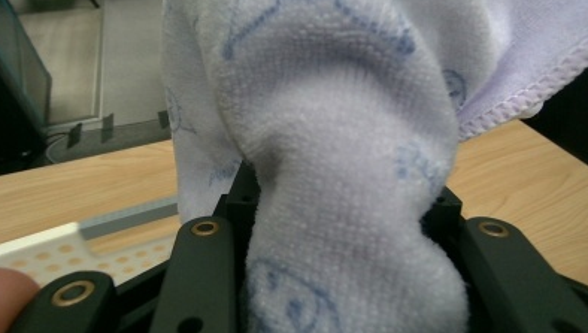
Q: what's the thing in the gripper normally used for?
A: Drying or wiping things
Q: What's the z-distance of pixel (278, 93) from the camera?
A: 64 mm
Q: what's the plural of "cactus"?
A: Cacti or cactuses
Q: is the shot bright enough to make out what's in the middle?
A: Yes, it's bright enough
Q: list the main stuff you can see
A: Towel, black gripper jaws, wood-look table, part of a fingertip
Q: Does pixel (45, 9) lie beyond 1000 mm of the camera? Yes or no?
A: Yes
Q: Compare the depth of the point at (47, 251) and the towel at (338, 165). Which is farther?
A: The point at (47, 251)
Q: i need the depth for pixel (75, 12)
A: 2534 mm
